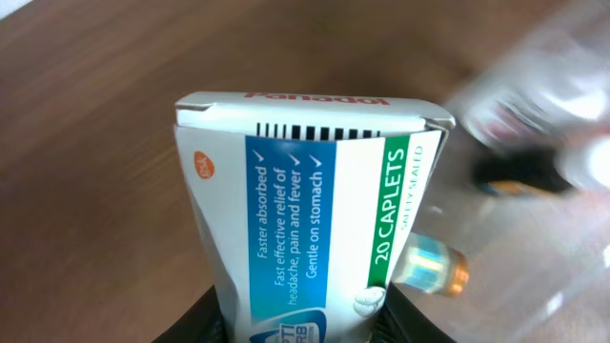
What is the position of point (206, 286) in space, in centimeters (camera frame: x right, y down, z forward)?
(-9.3, 10.7, 28.8)

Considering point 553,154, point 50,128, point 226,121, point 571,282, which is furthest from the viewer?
point 50,128

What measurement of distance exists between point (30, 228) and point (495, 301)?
1.470 ft

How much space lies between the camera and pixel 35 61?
0.324 meters

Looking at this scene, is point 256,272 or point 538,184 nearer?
point 256,272

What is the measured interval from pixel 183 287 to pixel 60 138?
0.197 meters

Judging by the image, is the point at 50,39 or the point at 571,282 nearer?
the point at 571,282

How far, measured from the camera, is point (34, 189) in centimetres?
30.5

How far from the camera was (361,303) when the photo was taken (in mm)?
64

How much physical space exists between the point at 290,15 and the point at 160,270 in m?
0.287

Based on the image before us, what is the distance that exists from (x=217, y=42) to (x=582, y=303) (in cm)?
43.1

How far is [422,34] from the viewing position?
32.0 centimetres

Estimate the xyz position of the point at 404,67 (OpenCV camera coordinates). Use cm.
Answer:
(10.1, -10.7, 31.5)

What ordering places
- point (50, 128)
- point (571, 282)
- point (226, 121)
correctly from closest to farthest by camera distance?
1. point (226, 121)
2. point (571, 282)
3. point (50, 128)

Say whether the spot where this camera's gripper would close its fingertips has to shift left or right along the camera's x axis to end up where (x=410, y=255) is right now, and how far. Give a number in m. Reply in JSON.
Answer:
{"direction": "right", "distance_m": 0.084}

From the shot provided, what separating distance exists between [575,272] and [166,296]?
0.380 meters

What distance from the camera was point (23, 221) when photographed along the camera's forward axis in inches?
11.82

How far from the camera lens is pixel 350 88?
313 mm

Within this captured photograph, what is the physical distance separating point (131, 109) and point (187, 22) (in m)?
0.109

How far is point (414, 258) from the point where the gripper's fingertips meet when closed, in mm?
176

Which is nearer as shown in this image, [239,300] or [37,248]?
[239,300]

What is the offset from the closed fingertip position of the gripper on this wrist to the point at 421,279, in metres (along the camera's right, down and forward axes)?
(0.094, 0.052, 0.152)

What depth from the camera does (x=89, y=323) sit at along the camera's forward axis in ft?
0.936

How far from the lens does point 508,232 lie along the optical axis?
0.948ft

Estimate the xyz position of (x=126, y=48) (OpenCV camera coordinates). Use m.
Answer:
(-0.190, -0.131, 0.325)

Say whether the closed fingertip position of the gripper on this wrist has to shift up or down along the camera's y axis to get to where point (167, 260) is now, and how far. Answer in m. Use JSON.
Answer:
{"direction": "down", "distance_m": 0.050}

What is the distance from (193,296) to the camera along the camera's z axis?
0.287 metres
